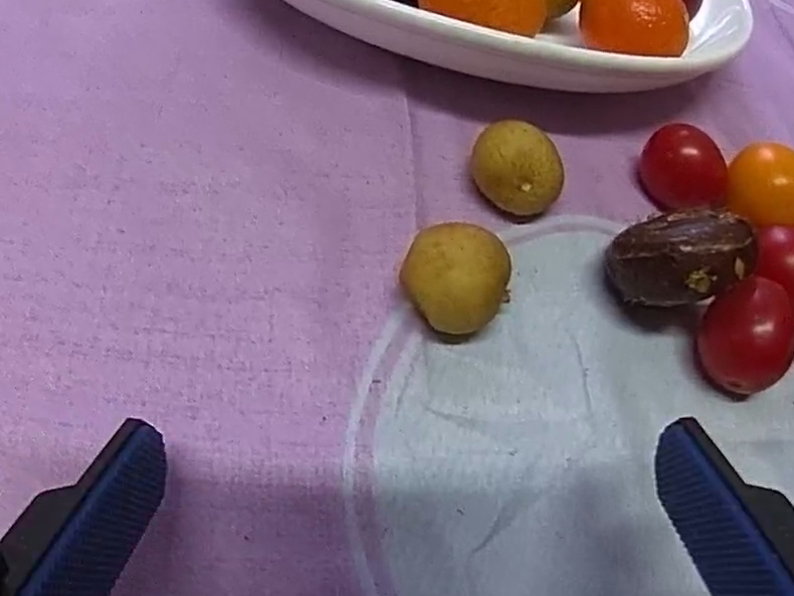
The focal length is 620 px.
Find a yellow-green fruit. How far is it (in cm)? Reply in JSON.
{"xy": [454, 272], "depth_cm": 14.1}
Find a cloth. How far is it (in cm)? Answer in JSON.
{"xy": [7, 173], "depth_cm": 15.6}
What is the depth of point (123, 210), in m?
0.156
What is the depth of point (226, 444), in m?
0.127
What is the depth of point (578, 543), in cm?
12.6
